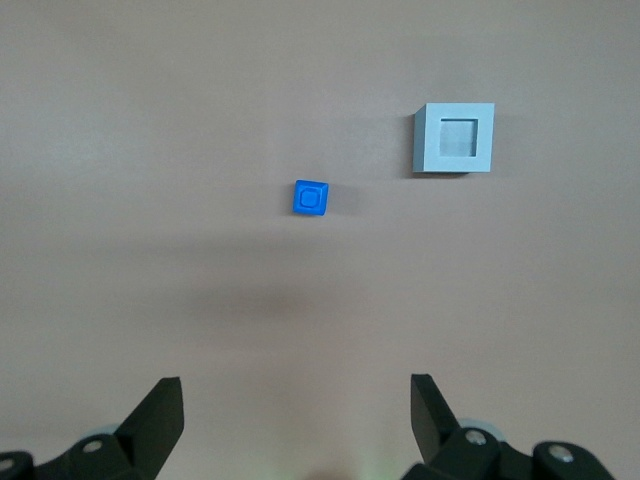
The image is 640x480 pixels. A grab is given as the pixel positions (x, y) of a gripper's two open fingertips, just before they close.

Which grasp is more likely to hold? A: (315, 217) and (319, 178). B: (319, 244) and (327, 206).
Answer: A

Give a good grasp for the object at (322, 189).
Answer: [[289, 194], [333, 200]]

